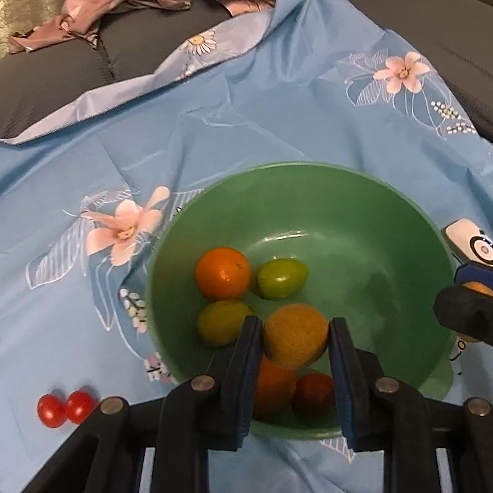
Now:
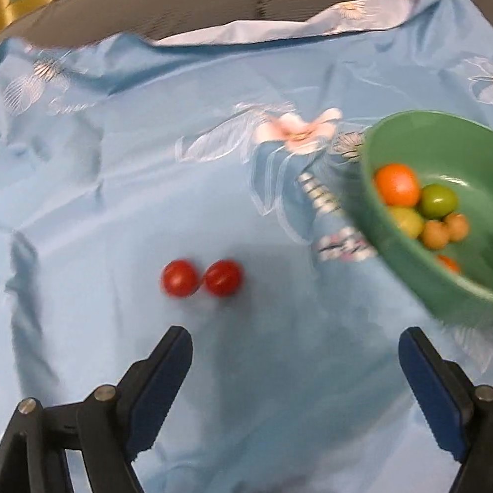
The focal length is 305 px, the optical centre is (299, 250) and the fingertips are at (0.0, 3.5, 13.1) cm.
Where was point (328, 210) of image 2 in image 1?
[143, 330]
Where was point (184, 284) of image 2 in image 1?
[54, 416]
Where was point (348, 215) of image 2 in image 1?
[170, 324]
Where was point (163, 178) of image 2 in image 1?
[26, 307]
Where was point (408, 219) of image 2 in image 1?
[232, 317]
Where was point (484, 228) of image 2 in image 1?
[344, 284]
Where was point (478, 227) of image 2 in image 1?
[335, 285]
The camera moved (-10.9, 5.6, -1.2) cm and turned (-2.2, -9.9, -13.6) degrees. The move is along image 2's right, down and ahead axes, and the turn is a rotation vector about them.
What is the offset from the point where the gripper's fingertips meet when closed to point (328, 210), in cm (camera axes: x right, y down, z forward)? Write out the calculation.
Match in image 1: (143, 330)
Lens distortion: too large to triangulate
Depth by eye ≈ 22.7 cm
Right of the camera = (x − centre x) × depth ÷ focal length = (328 − 299) × 22.7 ÷ 305 = 2.2 cm
Down from the camera = (y − centre y) × depth ÷ focal length = (210 − 250) × 22.7 ÷ 305 = -3.0 cm
Offset = (right, down, depth) − fingertips = (2.2, -3.0, 22.7) − (0.0, 3.5, 13.1) = (2.2, -6.5, 9.6) cm
Would closing now pinch that exact spot? no
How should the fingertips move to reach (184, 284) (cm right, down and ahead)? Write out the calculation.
Match in image 1: (54, 416)
Lens distortion: too large to triangulate
Depth by eye ≈ 20.4 cm
Right of the camera ≈ -8.1 cm
Down from the camera ≈ 2.4 cm
Offset = (right, down, depth) − fingertips = (-8.1, 2.4, 20.4) − (0.0, 3.5, 13.1) = (-8.1, -1.1, 7.3) cm
Would closing now pinch that exact spot? no
